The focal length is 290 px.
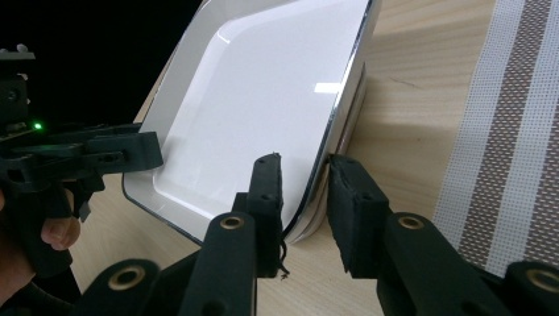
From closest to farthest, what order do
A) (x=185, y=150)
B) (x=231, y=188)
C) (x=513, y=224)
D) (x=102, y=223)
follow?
1. (x=513, y=224)
2. (x=231, y=188)
3. (x=185, y=150)
4. (x=102, y=223)

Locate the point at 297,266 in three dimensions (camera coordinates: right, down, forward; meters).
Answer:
(0.012, 0.070, 0.182)

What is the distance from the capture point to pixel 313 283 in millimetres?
171

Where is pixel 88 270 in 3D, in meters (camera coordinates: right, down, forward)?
(-0.242, 0.144, 0.362)

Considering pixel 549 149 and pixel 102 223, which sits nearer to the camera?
pixel 549 149

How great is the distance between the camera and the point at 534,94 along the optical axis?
141 millimetres

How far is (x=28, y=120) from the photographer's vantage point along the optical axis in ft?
0.695

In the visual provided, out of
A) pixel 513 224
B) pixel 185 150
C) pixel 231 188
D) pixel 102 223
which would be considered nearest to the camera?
pixel 513 224

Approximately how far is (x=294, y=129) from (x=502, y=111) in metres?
0.108

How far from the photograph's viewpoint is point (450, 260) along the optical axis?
5.6 cm

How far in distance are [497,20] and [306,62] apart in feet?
0.386

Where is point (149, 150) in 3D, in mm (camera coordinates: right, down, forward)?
(-81, -4, 179)

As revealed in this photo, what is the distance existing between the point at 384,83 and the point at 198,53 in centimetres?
14.0

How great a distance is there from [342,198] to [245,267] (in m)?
0.037

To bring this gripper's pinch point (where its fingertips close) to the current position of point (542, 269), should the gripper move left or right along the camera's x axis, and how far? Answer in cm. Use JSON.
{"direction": "right", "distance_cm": 4.2}

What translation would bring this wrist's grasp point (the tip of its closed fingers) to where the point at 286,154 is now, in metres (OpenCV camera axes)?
(-0.005, -0.008, 0.032)

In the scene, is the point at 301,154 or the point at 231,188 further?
the point at 231,188

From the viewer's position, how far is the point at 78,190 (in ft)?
0.710

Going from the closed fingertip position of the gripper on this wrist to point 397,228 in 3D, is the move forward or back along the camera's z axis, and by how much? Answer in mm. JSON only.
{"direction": "back", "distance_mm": 46}

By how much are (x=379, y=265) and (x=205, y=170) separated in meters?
0.132

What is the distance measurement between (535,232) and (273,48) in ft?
0.550

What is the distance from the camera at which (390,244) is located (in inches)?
2.56

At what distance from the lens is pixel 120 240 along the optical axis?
34.4cm

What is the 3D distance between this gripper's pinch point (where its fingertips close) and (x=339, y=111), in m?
0.029

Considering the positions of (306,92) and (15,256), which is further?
(15,256)

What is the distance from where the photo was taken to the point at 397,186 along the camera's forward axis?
16.5cm

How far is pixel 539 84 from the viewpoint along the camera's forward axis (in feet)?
0.465
